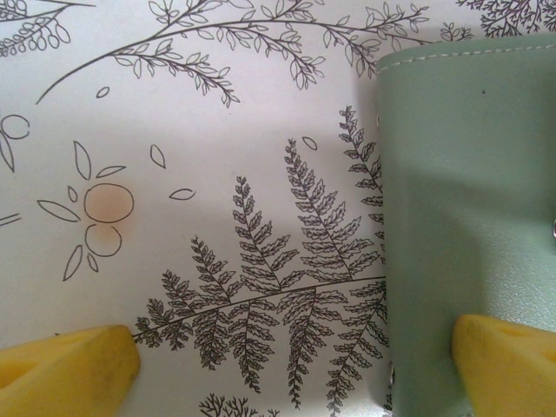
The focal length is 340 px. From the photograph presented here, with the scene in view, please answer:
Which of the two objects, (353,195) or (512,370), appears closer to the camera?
(512,370)

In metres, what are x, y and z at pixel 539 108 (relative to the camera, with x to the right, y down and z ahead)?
(0.068, -0.026, 0.088)

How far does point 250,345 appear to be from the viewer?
9.7cm

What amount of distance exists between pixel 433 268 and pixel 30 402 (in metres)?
0.092

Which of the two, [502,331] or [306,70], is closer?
[502,331]

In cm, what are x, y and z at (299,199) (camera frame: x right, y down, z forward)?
(0.5, -0.3, 9.8)

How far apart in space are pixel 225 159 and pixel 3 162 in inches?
2.25

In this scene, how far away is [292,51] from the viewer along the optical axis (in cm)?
9.8

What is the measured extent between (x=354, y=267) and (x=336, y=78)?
56 millimetres

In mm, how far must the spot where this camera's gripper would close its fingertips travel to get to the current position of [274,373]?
14

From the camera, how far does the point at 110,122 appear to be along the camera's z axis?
91 mm

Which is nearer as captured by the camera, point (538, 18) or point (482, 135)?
point (482, 135)

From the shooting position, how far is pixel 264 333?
9.7cm

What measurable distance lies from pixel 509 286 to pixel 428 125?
4.9 centimetres

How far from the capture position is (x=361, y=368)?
10.2 centimetres

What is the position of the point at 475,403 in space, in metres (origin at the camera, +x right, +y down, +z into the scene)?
(0.048, 0.048, 0.083)

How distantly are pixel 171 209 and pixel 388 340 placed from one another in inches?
2.96

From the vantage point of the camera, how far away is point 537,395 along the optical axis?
0.208 ft

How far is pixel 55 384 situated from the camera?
0.220 feet

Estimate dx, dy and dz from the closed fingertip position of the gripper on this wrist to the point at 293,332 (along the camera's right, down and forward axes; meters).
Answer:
(0.002, 0.002, 0.005)

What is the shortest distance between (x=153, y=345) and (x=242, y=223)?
4.2 centimetres

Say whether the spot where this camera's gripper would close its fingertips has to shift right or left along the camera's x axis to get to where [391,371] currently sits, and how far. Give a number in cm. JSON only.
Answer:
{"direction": "right", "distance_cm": 3.2}

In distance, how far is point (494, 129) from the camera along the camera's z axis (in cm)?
8.7

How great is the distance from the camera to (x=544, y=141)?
0.290 ft

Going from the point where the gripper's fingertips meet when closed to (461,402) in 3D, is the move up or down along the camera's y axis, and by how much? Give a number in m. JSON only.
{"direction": "down", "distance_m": 0.020}
